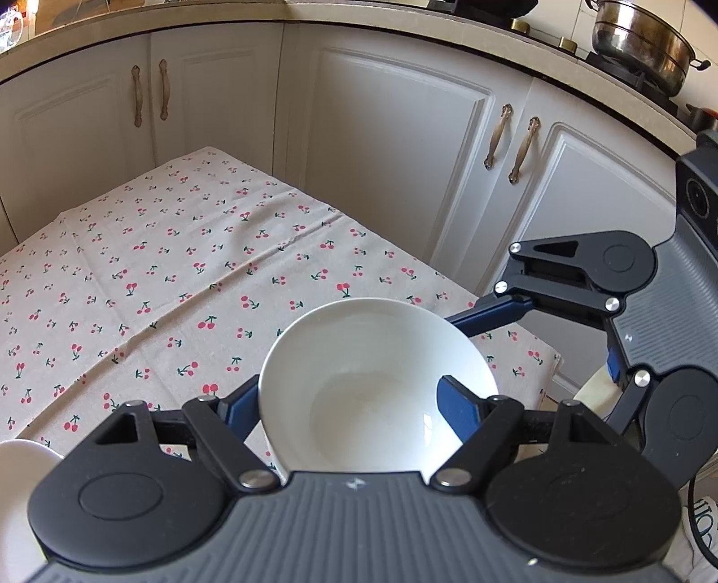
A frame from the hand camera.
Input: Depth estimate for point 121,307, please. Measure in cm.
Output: Approx. 25.1 cm.
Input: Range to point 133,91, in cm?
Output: Approx. 46.3 cm.
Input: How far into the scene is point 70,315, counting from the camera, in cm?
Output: Approx. 23.2 cm.
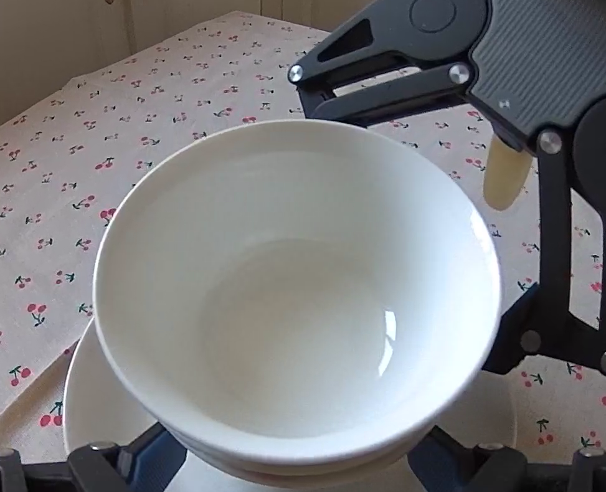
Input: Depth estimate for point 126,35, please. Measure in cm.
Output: Approx. 72.9 cm.
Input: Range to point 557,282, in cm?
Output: Approx. 12.3 cm.
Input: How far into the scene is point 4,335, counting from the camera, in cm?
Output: Approx. 22.6 cm.
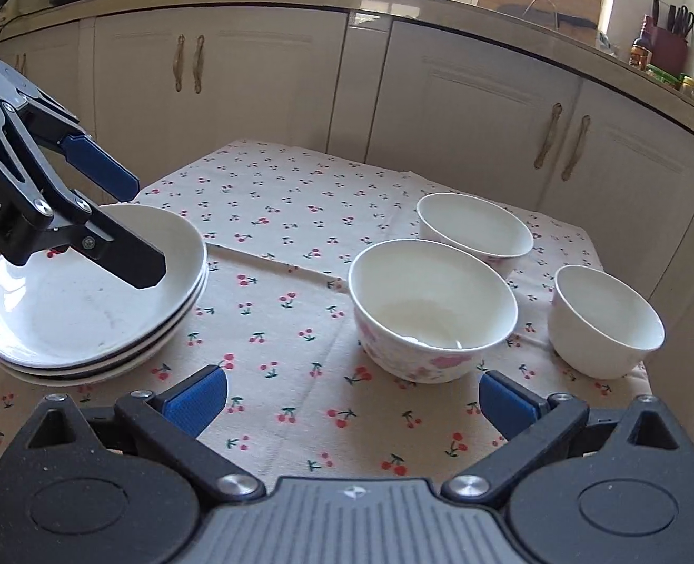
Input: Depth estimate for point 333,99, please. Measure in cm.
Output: Approx. 72.8 cm.
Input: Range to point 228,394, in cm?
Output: Approx. 21.6 cm.
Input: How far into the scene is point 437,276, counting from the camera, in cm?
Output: Approx. 28.0 cm.
